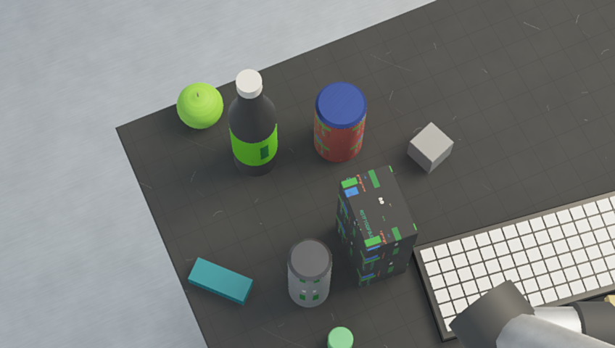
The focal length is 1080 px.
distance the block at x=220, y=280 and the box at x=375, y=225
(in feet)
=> ~0.8 feet
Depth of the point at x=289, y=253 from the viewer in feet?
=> ~4.2 feet
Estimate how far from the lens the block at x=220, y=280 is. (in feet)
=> ~4.5 feet
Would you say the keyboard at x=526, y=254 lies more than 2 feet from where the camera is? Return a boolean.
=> true
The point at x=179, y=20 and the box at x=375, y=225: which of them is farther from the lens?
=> the point at x=179, y=20
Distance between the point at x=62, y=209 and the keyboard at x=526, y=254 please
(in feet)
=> ~3.3 feet
